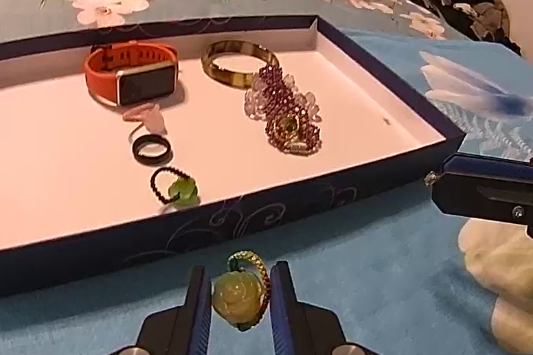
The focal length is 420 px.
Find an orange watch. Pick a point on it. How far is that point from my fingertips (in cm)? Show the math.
Where the fingertips would meet: pixel (236, 279), depth ≈ 13.1 cm
Orange watch: pixel (123, 74), depth ≈ 25.2 cm
Ahead = object depth - fingertip depth = 25.2 - 13.1 = 12.1 cm
Right of the fingertips ≈ -7.0 cm
Down from the fingertips ≈ -9.3 cm
Straight-line distance = sqrt(ahead^2 + right^2 + down^2) = sqrt(12.1^2 + (-7.0)^2 + (-9.3)^2) = 16.8 cm
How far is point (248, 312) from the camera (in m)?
0.119
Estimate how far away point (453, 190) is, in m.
0.161
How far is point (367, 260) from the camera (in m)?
0.206
